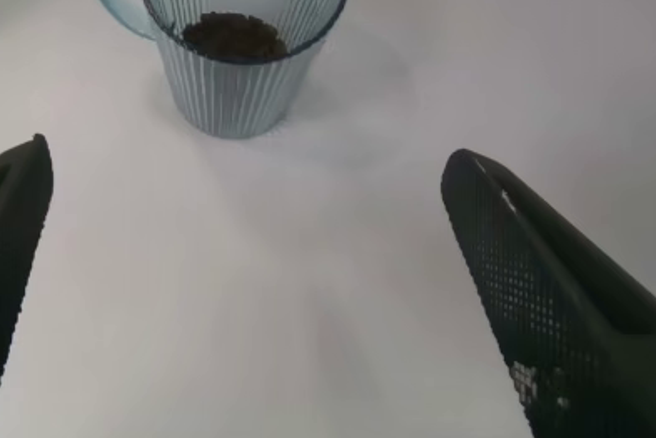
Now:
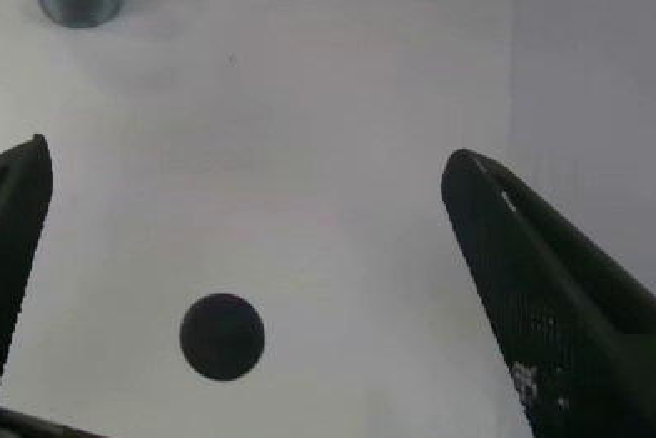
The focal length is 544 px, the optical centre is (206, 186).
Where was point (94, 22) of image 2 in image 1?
[245, 133]
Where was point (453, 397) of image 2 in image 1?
out of view
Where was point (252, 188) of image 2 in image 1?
[446, 436]
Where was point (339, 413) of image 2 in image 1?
out of view
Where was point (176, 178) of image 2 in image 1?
[334, 402]
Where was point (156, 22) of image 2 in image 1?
[334, 138]
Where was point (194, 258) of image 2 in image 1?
out of view
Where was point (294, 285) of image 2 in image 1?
out of view
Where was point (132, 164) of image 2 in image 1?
[273, 370]
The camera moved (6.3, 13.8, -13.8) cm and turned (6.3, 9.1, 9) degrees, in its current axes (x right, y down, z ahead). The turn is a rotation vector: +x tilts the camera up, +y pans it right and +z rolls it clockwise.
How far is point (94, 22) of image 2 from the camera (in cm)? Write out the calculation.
Same point in image 1: (245, 133)
Lens distortion: small
With the camera's turn undone = (245, 133) rotated by (-6.3, -9.1, -9) degrees = (155, 194)
Parallax in y = 194 - 22 = 172 px
Pixels from centre = 194 - 186 = 8 px
Depth = (focal length * move down - pixels from centre * move ahead) / parallax = (544 * 13.8 - 8 * (-13.8)) / 172 = (7507.2 - (-110.4)) / 172 = 7617.6 / 172 = 44.3 cm
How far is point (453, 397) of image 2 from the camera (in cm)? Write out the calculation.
Same point in image 1: out of view, so can't triangulate
Depth: about 37.4 cm
